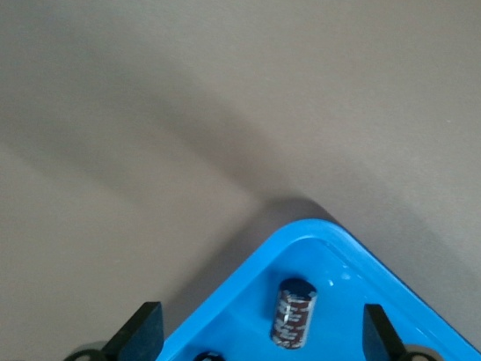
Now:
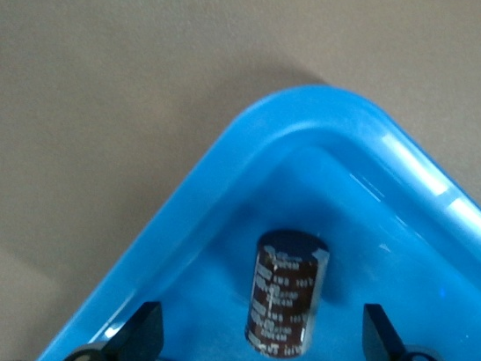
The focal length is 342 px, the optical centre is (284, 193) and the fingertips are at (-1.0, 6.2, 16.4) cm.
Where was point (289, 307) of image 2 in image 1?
[296, 322]
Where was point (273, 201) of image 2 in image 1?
[286, 264]
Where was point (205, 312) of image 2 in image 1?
[243, 324]
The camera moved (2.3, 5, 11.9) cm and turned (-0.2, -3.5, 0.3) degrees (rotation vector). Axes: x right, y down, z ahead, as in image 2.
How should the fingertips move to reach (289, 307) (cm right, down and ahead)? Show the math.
In image 1: (296, 322)
Lens distortion: small
With the camera's turn undone = (296, 322) rotated by (0.2, 3.5, -0.3) degrees = (318, 321)
Parallax in x = 318 - 289 = 29 px
Pixels from centre = 318 - 284 = 34 px
Depth = (focal length * move right - pixels from centre * move ahead) / parallax = (342 * 2.3 - 34 * 11.9) / 29 = (786.6 - 404.6) / 29 = 382 / 29 = 13.2 cm
Right of the camera = (x - centre x) * depth / focal length = (289 - 284) * 13.2 / 342 = 0.2 cm
Down from the camera = (y - centre y) * depth / focal length = (307 - 193) * 13.2 / 342 = 4.4 cm
From the fingertips = (right, down, depth) - fingertips = (0.2, 4.4, 13.2) - (-1.0, 6.2, 16.4) = (1.2, -1.8, -3.2) cm
Between the fingers? no
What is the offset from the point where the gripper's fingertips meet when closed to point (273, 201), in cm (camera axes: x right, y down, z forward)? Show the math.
In image 1: (286, 264)
Lens distortion: small
With the camera's turn undone = (286, 264) rotated by (0.2, 3.5, -0.3) degrees = (307, 263)
Parallax in y = 263 - 201 = 62 px
Pixels from centre = 263 - 193 = 70 px
Depth = (focal length * move down - pixels from centre * move ahead) / parallax = (342 * 5 - 70 * 11.9) / 62 = (1710 - 833) / 62 = 877 / 62 = 14.1 cm
Right of the camera = (x - centre x) * depth / focal length = (273 - 284) * 14.1 / 342 = -0.5 cm
Down from the camera = (y - centre y) * depth / focal length = (201 - 193) * 14.1 / 342 = 0.3 cm
From the fingertips = (right, down, depth) - fingertips = (-0.5, 0.3, 14.1) - (-1.0, 6.2, 16.4) = (0.5, -5.9, -2.3) cm
Between the fingers? no
